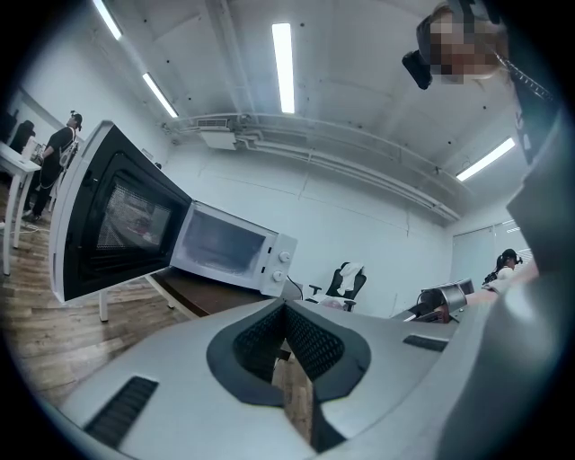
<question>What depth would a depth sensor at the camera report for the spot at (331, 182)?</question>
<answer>8.8 ft</answer>
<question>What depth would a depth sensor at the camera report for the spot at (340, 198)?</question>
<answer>8.5 ft</answer>
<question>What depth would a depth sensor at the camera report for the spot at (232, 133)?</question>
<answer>7.9 ft</answer>
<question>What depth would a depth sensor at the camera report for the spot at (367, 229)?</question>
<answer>7.9 ft</answer>
